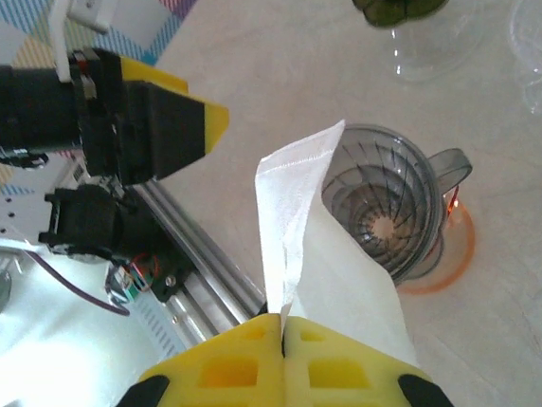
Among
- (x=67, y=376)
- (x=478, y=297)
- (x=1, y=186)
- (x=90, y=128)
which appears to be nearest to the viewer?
(x=90, y=128)

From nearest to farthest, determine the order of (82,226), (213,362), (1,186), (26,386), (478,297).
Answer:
(213,362), (478,297), (82,226), (26,386), (1,186)

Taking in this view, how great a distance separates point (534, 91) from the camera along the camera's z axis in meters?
0.327

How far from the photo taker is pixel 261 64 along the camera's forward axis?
520mm

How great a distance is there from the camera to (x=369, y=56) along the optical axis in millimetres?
430

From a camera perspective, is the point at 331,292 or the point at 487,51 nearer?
the point at 331,292

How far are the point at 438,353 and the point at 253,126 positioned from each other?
33.9cm

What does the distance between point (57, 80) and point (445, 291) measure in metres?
0.343

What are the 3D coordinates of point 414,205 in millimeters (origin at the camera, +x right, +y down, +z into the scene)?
(88, 1, 227)

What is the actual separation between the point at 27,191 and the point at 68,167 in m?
0.084

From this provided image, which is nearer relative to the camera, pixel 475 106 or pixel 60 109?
pixel 60 109

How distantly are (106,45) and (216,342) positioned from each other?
2.353ft

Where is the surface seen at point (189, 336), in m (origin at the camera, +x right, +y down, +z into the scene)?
(-0.102, 0.166, 0.469)

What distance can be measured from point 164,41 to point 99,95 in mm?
543

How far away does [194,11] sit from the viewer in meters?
0.634

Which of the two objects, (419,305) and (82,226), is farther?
(82,226)

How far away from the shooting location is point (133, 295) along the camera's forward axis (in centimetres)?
53.3

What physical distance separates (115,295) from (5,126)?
0.379m

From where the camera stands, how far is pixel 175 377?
0.209ft

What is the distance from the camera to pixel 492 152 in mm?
336

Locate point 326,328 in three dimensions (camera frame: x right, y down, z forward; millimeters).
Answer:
(12, 27, 82)

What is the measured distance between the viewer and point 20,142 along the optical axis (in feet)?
0.757

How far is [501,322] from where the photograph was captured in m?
0.303
